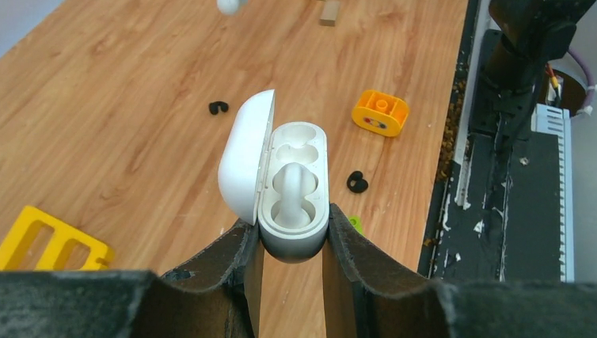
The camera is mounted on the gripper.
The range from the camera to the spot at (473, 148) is 0.420 m.
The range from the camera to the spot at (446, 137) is 0.445 m.
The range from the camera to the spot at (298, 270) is 0.357 m.
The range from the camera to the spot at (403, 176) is 0.405 m.
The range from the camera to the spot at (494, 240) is 0.359 m.
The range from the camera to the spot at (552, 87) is 0.465 m.
